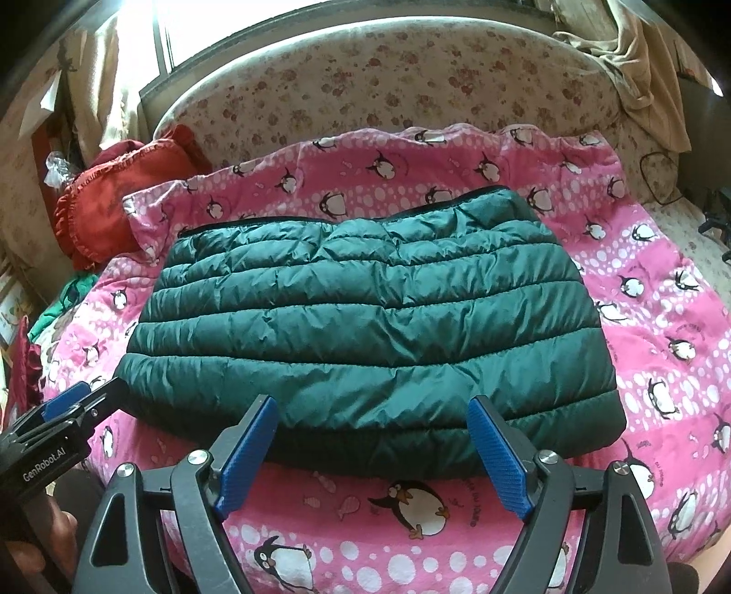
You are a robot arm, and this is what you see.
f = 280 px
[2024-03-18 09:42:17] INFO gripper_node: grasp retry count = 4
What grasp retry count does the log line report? The log line reports a grasp retry count of 4.
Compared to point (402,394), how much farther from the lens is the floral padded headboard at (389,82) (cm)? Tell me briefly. Close to 23.7 centimeters.
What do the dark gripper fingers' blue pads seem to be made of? Rubber or soft plastic
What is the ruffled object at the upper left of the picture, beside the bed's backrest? It is a red cushion with a frilled edge.
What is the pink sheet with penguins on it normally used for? Covering a bed
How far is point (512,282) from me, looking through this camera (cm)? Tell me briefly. It's 18.1 centimeters away.
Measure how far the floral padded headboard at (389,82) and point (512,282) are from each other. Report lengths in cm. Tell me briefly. It comes to 48.6 centimeters.
